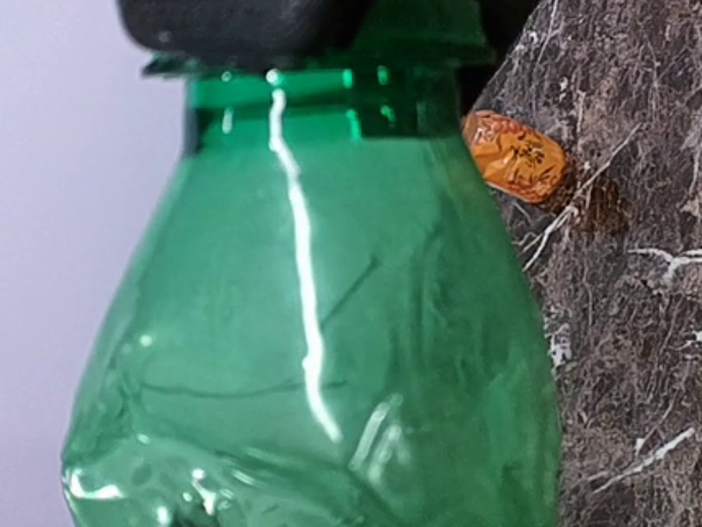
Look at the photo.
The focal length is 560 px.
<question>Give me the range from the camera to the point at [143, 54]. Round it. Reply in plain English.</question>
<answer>The distance from the camera to the point at [143, 54] is 55 cm.</answer>
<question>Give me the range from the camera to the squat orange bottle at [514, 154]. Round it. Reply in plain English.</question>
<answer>The distance from the camera to the squat orange bottle at [514, 154] is 45 cm.</answer>
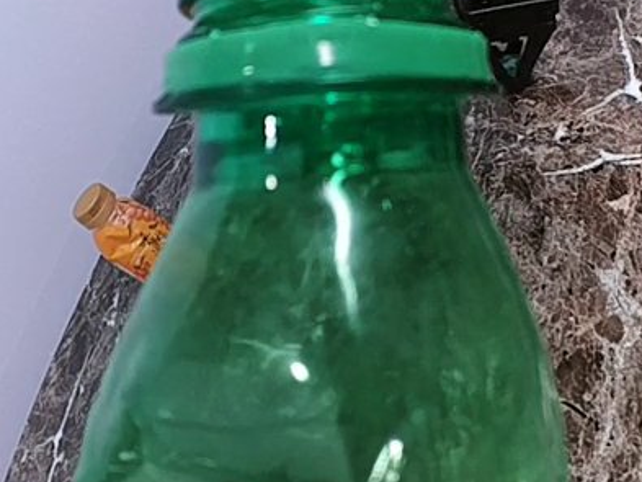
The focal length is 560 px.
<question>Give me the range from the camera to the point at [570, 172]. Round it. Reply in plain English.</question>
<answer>The distance from the camera to the point at [570, 172] is 35 cm.</answer>
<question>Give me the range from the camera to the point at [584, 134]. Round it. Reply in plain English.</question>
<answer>The distance from the camera to the point at [584, 134] is 36 cm.</answer>
